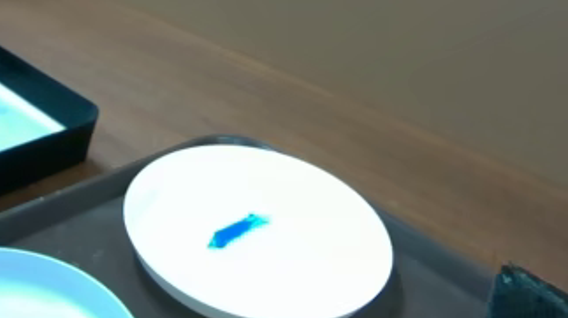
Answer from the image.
| left/right shift for the plate at <261, 241> | 3.1cm right |
| the plate at <261, 241> depth along approach from the fingertips | 24.5cm |
